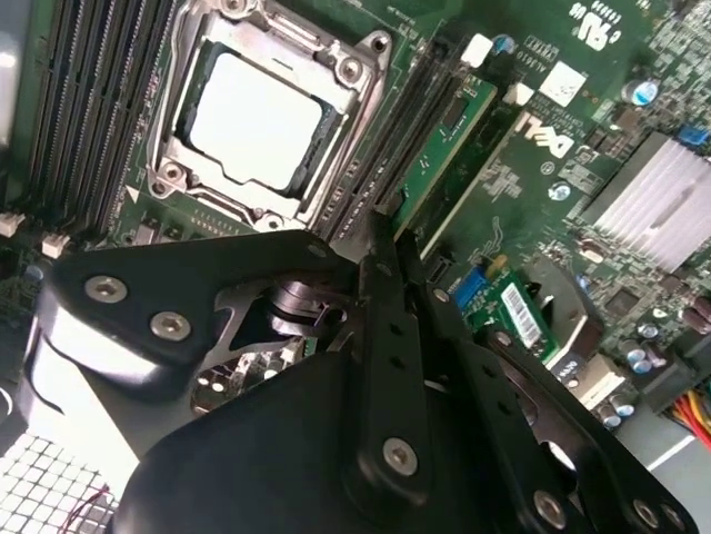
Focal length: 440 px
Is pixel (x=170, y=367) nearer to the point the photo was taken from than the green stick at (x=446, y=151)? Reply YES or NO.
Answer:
YES
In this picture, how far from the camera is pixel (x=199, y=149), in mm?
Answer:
176 mm
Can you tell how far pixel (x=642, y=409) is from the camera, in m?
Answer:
0.231 m
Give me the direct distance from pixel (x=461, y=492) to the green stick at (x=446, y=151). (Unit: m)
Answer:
0.112 m
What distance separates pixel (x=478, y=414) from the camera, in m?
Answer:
0.082 m
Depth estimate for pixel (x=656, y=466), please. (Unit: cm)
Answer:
21.3 cm
